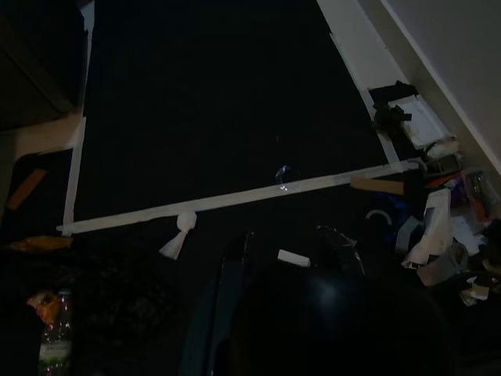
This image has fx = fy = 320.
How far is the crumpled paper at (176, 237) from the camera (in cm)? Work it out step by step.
Physical span ≈ 13.0 cm
Opposite edges: (167, 256), (191, 211)
Span in the image = sqrt((191 - 167)^2 + (256 - 211)^2) = 51 px
Depth = focal length * physical span / span in the image = 320 * 13.0 / 51 = 81.6 cm
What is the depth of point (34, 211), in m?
0.901
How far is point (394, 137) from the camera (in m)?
0.898
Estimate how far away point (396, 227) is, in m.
0.760
